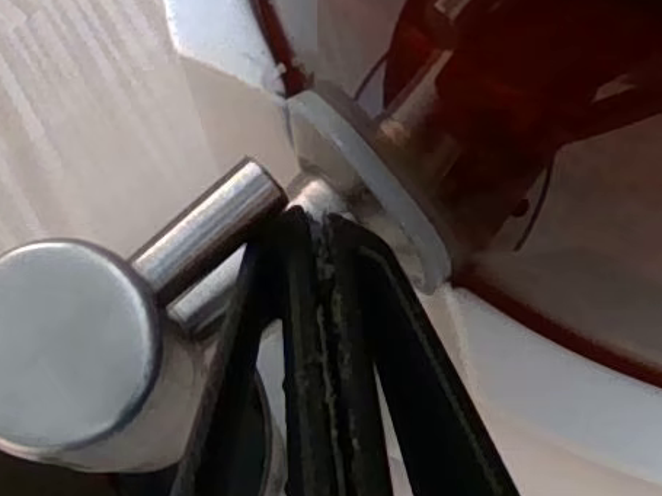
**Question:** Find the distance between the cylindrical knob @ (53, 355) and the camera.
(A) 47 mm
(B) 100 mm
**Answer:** (B)

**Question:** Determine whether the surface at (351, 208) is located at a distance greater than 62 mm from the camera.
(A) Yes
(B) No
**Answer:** (A)

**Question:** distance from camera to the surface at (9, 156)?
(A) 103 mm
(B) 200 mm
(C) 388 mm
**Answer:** (C)

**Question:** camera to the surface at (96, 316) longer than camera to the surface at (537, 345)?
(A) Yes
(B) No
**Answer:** (B)

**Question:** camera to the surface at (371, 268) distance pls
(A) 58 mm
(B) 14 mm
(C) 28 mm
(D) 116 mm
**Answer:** (D)

